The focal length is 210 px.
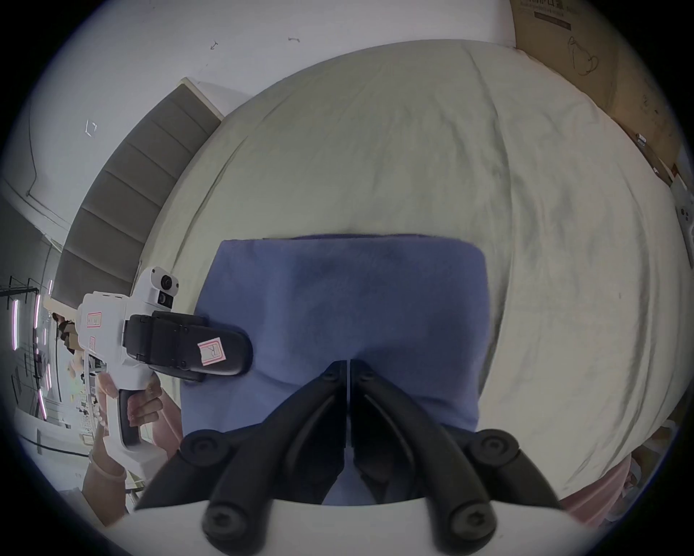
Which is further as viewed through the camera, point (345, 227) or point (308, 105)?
point (308, 105)

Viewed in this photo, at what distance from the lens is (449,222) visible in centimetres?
14.1

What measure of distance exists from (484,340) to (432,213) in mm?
101

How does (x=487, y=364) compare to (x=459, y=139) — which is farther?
(x=459, y=139)

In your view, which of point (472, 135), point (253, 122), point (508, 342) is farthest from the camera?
point (253, 122)

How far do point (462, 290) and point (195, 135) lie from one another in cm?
119.0

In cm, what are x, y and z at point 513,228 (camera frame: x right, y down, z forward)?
(12.7, -3.8, 12.0)

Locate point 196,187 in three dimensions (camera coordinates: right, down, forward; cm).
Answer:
(-38.6, -23.3, 40.1)

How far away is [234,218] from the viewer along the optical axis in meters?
0.252

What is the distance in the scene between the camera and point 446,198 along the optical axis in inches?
5.83

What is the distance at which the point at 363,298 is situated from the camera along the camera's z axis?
0.133 metres

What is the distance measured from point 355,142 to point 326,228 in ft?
0.409

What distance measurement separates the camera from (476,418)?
0.091m

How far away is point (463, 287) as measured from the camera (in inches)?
4.43

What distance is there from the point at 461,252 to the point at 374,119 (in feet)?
0.723

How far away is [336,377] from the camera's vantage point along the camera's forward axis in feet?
0.285

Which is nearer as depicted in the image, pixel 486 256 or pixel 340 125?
pixel 486 256

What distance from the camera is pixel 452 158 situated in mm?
158

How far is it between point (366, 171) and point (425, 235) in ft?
0.312

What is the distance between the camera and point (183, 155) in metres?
0.624

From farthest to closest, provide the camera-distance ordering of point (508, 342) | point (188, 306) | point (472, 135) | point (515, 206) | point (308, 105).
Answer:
1. point (308, 105)
2. point (188, 306)
3. point (472, 135)
4. point (515, 206)
5. point (508, 342)

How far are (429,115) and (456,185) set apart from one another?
12.9 cm

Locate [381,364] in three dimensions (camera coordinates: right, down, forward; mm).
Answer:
(21, 52, 116)
